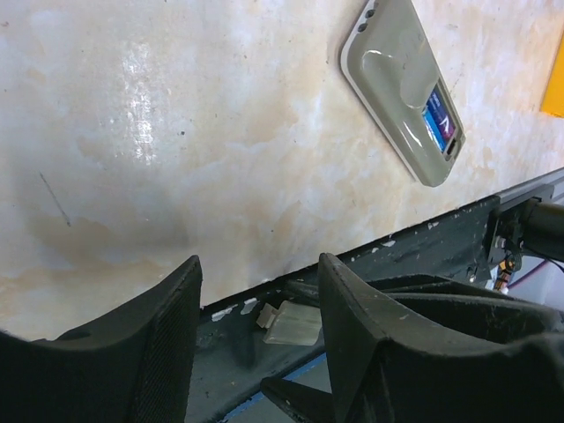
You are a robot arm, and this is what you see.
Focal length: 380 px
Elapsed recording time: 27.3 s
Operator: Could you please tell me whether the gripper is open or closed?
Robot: The gripper is open, with a clear gap between its fingers.
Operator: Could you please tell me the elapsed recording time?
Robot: 27.3 s
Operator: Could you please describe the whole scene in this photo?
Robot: A pale, marbled surface with tan patches fills most of the view, and a grey plastic object with rounded corners and a recess with something blue in it lies near the top right. Black gripper fingers reach in from the bottom, above a dark area beyond the edge of the surface. A bit of something orange-yellow shows at the right edge.
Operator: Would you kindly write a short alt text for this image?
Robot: Black gripper fingers beside a marbled surface with a grey plastic object on it.
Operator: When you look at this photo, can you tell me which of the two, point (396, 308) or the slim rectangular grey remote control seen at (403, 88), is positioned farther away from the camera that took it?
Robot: The slim rectangular grey remote control seen at (403, 88)
